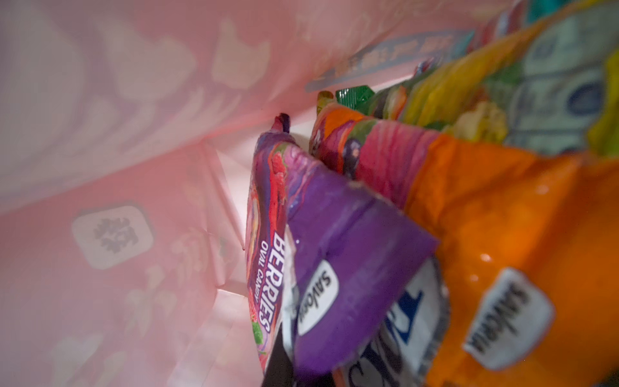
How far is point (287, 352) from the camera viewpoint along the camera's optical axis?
6.9 cm

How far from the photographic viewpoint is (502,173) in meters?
0.05

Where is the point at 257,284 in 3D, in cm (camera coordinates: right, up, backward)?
(-2.3, -4.0, -11.7)

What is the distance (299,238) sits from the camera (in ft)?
0.24

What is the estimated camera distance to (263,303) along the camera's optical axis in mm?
115

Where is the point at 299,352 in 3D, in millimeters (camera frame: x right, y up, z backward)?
(0, -40, -64)

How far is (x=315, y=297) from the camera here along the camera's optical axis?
6.4cm

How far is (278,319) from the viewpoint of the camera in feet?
0.33

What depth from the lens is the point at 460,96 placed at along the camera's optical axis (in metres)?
0.06

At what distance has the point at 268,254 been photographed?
10.7 centimetres

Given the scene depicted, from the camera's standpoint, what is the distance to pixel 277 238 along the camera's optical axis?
10.0cm

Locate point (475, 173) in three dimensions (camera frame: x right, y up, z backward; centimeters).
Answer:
(4.1, 0.7, -5.0)
